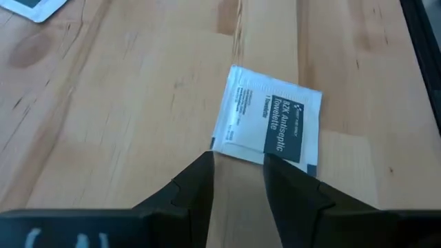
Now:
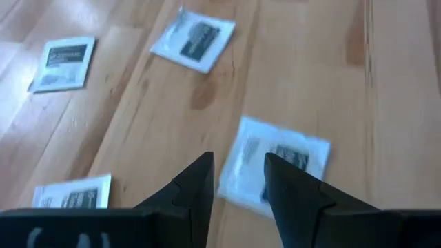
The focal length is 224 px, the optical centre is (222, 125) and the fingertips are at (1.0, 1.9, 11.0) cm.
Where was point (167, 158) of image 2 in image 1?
out of view
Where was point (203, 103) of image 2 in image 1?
[29, 59]
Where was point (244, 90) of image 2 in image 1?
[92, 47]
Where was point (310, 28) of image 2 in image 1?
out of view
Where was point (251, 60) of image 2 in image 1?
[107, 14]
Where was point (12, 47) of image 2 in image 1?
out of view
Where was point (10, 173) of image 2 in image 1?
out of view
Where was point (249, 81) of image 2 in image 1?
[100, 38]
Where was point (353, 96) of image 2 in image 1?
[218, 63]
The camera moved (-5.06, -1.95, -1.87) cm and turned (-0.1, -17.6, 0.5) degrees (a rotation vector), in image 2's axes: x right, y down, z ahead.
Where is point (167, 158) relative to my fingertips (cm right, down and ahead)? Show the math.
Same point in image 1: out of view, so can't triangulate
Depth by eye ~ 15.3 cm
Right of the camera = (x - centre x) * depth / focal length = (167 - 222) * 15.3 / 224 = -3.8 cm
Down from the camera = (y - centre y) * depth / focal length = (158 - 125) * 15.3 / 224 = 2.3 cm
From the fingertips = (right, down, depth) - fingertips = (-3.8, 2.3, 15.3) - (1.0, 1.9, 11.0) = (-4.8, 0.4, 4.3) cm
Would closing now pinch that exact spot? no
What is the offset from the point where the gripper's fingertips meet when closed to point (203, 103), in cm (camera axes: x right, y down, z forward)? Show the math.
Same point in image 1: (29, 59)
Lens distortion: small
Without the rotation = (29, 59) rotated by (0.1, 17.6, -0.5) degrees = (126, 71)
Shift in x = 126 - 203 = -77 px
Pixels from centre = 126 - 222 = -96 px
Depth = (focal length * move right - pixels from centre * move ahead) / shift = (224 * (-5.06) - (-96) * (-1.87)) / (-77) = (-1133.44 - 179.52) / (-77) = -1312.96 / (-77) = 17.1 cm
Right of the camera = (x - centre x) * depth / focal length = (203 - 222) * 17.1 / 224 = -1.5 cm
Down from the camera = (y - centre y) * depth / focal length = (103 - 125) * 17.1 / 224 = -1.7 cm
From the fingertips = (right, down, depth) - fingertips = (-1.5, -1.7, 17.1) - (1.0, 1.9, 11.0) = (-2.5, -3.6, 6.1) cm
Would closing now pinch that exact spot? no
